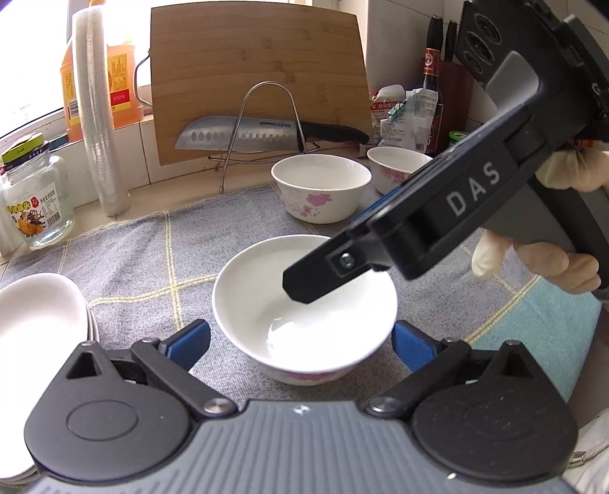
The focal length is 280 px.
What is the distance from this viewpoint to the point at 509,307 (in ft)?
0.706

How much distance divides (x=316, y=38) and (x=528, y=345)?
1.634 feet

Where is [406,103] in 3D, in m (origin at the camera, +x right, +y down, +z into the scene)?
(0.195, -0.280, 0.444)

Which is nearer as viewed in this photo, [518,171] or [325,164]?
[518,171]

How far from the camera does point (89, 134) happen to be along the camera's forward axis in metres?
0.262

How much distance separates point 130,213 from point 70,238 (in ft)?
0.320

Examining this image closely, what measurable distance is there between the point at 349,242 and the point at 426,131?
493mm

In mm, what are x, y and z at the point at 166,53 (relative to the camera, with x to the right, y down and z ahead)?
(-182, -273, 278)

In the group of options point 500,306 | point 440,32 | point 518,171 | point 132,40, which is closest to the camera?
point 518,171

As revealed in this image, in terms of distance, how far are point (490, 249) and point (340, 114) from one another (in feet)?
1.245

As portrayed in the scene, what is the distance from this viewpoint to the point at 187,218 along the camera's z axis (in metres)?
0.321

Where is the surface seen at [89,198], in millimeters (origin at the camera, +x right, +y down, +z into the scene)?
(-349, -94, 367)

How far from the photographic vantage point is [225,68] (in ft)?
1.055

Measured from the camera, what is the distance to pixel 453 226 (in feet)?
0.204

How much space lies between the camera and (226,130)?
13.52 inches

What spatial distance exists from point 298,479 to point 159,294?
0.221m

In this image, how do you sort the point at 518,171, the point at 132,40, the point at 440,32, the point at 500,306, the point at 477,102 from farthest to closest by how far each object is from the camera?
1. the point at 477,102
2. the point at 440,32
3. the point at 132,40
4. the point at 500,306
5. the point at 518,171

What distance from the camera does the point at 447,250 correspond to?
0.204 feet

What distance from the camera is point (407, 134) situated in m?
0.470

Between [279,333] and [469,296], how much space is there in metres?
0.179

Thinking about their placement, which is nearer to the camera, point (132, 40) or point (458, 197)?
point (458, 197)

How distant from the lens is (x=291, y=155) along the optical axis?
426 millimetres

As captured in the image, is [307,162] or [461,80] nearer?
[307,162]
